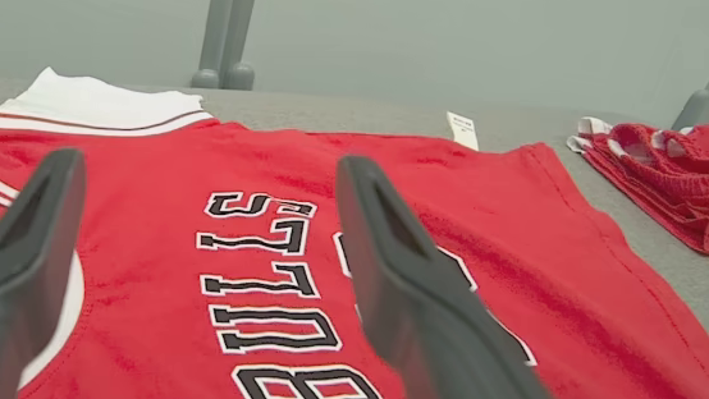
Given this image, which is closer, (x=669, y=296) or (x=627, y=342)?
(x=627, y=342)

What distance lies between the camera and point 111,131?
1.277 ft

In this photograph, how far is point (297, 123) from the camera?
49.3cm

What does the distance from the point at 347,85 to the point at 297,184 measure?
571mm

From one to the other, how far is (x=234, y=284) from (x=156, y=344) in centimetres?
5.6

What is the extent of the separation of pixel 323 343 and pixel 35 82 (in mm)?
304

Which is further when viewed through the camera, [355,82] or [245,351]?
[355,82]

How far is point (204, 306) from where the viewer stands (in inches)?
11.65

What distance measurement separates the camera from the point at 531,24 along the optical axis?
1.032 meters

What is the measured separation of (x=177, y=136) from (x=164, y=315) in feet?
0.521

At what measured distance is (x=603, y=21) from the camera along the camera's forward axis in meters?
1.096

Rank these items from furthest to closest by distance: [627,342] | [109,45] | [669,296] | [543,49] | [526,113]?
[543,49] > [109,45] > [526,113] > [669,296] > [627,342]

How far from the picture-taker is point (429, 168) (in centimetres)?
47.4

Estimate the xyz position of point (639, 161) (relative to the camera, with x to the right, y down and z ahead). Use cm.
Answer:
(21.8, -3.2, 56.0)

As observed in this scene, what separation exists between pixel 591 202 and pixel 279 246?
10.35 inches

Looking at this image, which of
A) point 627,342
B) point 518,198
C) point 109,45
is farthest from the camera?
point 109,45

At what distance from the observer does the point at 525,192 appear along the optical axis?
481mm

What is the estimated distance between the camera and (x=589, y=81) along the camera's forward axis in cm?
116.8

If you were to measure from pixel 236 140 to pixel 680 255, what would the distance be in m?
0.307

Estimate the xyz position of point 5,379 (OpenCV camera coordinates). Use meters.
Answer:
(-0.040, 0.022, 0.069)

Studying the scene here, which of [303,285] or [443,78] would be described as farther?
[443,78]

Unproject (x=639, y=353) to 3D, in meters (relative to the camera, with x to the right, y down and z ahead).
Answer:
(0.137, 0.075, 0.361)

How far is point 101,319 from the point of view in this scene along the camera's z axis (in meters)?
0.268
